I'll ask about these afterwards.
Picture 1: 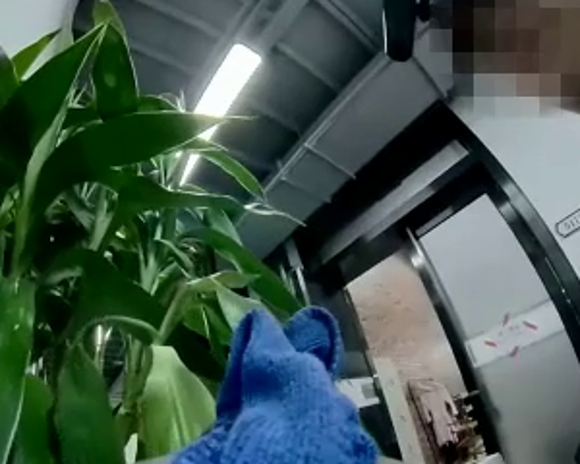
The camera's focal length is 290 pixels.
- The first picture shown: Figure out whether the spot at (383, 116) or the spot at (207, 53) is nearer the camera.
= spot at (207, 53)
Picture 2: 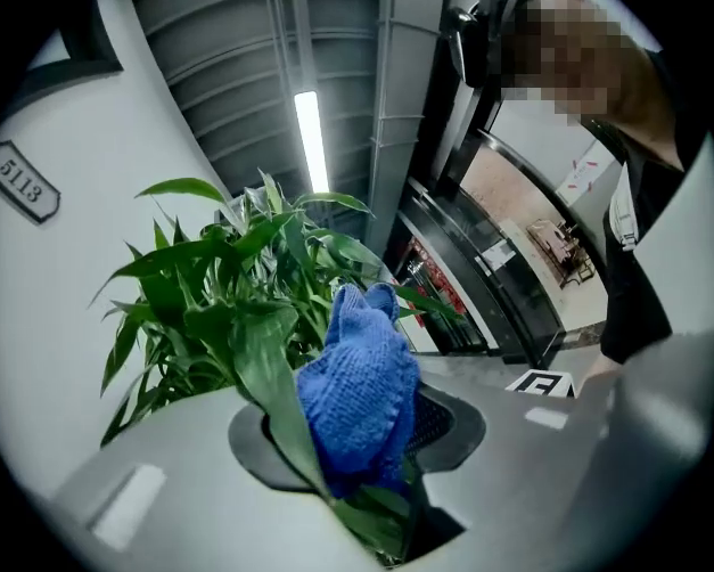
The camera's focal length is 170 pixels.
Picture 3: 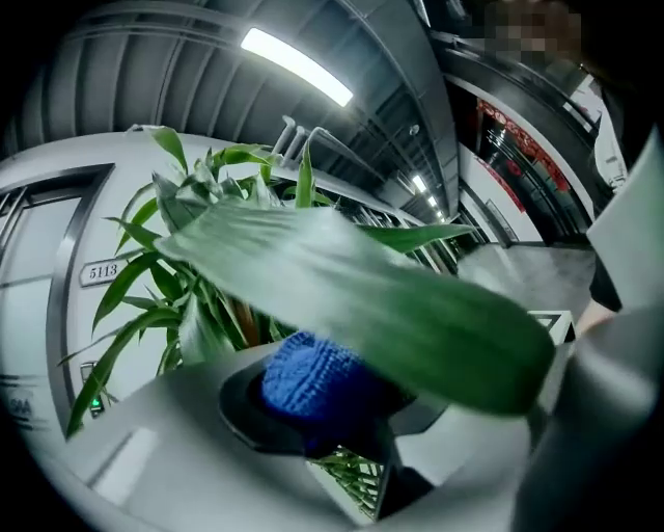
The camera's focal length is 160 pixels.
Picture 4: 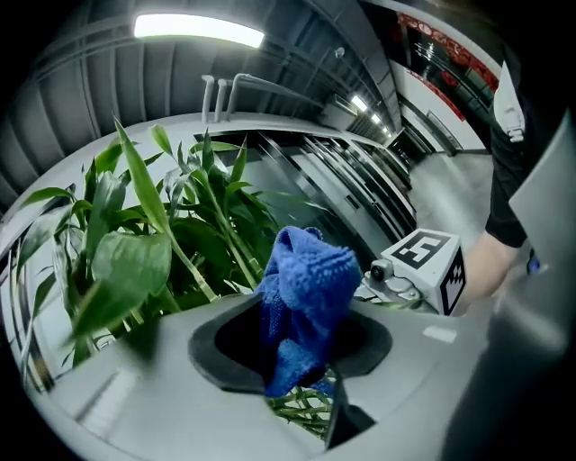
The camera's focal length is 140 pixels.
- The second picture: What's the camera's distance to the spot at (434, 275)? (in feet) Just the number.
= 11.2
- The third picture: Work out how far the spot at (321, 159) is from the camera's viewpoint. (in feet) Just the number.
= 6.8
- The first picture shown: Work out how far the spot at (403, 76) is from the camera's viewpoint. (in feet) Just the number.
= 6.3
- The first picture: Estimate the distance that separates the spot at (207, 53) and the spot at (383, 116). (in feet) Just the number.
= 4.2
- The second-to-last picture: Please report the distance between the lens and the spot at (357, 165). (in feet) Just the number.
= 8.1
